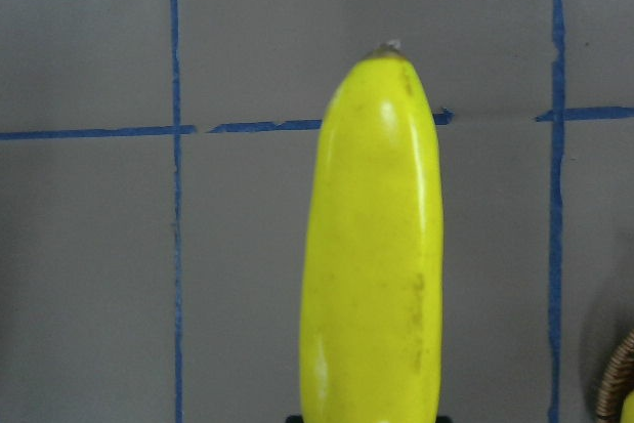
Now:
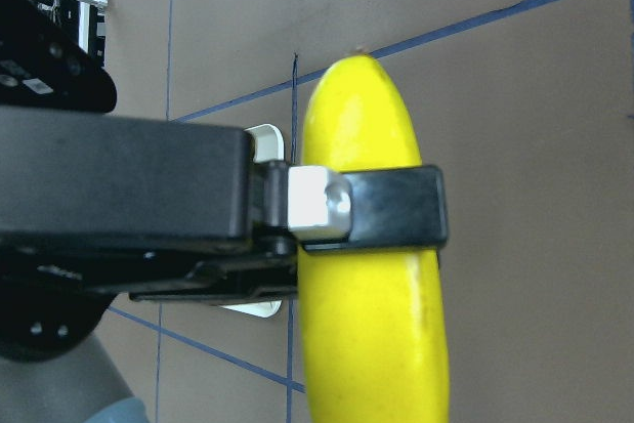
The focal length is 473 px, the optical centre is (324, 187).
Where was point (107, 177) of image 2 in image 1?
out of view
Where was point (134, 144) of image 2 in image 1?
out of view
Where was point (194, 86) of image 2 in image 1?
out of view
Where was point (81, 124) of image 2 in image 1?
out of view
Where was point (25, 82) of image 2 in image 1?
out of view
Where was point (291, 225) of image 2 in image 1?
out of view
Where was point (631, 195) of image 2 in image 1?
[200, 282]
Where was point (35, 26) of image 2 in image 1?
out of view
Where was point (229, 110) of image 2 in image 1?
out of view
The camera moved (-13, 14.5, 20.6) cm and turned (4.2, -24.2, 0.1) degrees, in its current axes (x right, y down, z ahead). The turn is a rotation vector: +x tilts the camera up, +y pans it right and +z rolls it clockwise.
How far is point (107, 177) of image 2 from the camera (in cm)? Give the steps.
Match in image 1: out of view, so can't triangulate
Depth by eye ≈ 8.2 cm
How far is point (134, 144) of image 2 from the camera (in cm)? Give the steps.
Match in image 1: out of view, so can't triangulate
Depth by eye ≈ 8.4 cm
